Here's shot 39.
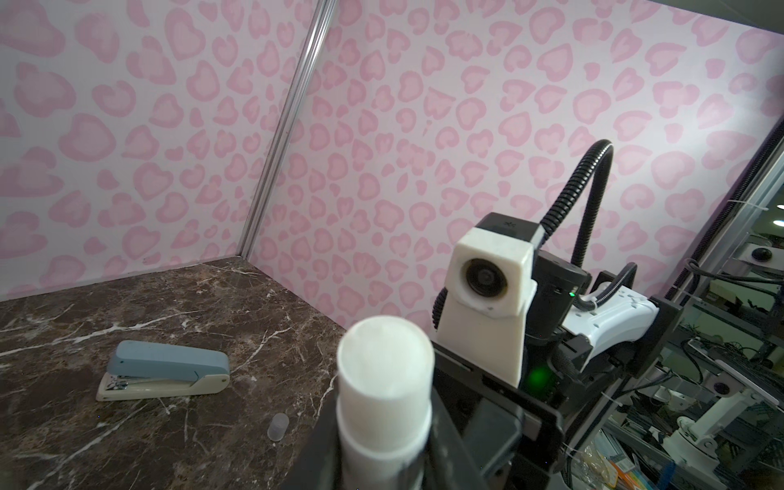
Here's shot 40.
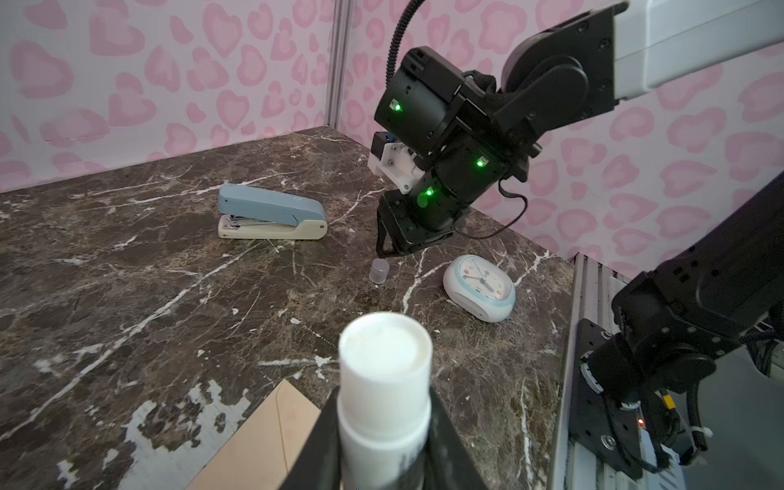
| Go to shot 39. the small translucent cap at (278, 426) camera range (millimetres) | 409 |
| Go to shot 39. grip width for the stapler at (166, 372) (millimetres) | 73 |
